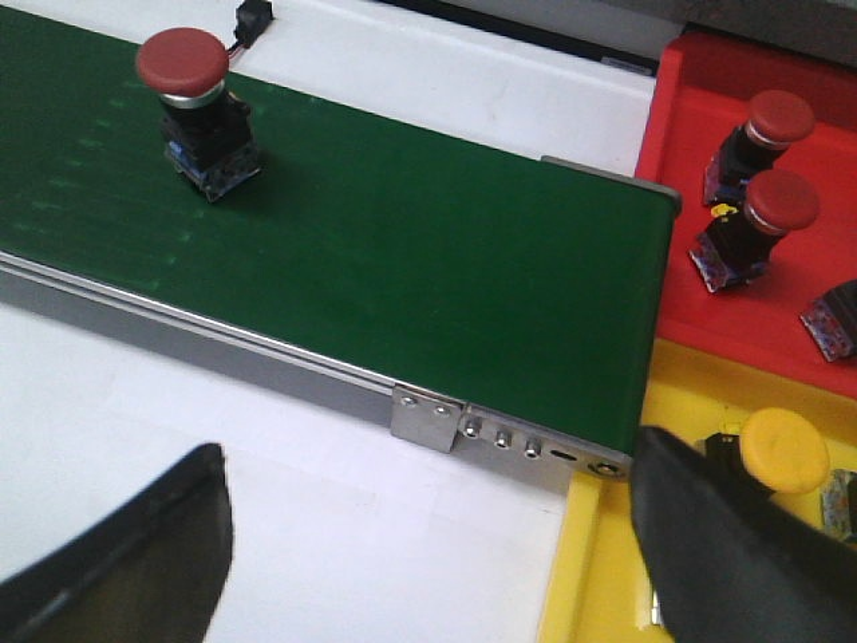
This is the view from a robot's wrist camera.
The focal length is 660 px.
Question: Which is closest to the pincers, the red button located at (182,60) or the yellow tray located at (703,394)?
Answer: Nearer: the red button

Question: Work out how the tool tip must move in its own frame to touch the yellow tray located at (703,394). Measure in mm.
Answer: The fingertips will meet the yellow tray located at (703,394) after a gripper-frame move of 153 millimeters to the right, 107 millimeters down and 236 millimeters forward.

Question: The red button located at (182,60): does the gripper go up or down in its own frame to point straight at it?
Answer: To aim directly at the red button located at (182,60), the end effector must shift, in its own frame, up.

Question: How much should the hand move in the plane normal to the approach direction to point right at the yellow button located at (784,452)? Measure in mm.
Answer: You'd move 151 millimeters to the right and 88 millimeters down.

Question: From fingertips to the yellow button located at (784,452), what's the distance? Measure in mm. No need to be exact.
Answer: Something like 229 millimeters.

